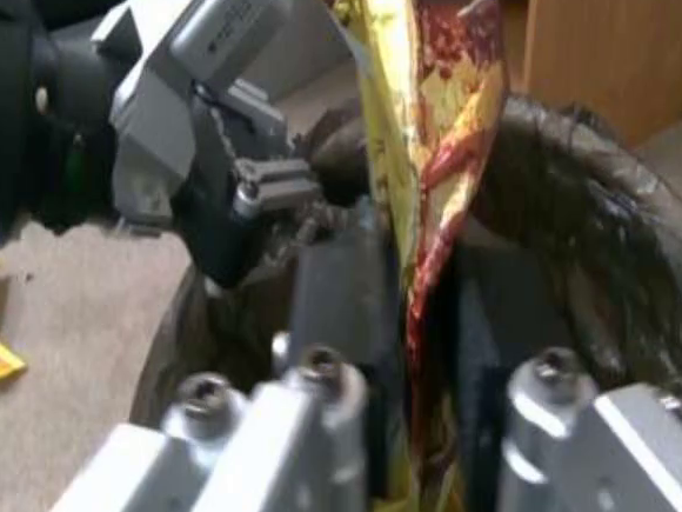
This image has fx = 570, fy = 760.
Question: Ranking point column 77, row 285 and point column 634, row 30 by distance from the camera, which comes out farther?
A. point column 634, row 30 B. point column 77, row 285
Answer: B. point column 77, row 285

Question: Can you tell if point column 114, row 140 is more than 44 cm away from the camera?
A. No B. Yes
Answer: A. No

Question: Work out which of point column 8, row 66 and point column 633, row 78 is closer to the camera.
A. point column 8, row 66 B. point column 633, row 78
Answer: A. point column 8, row 66

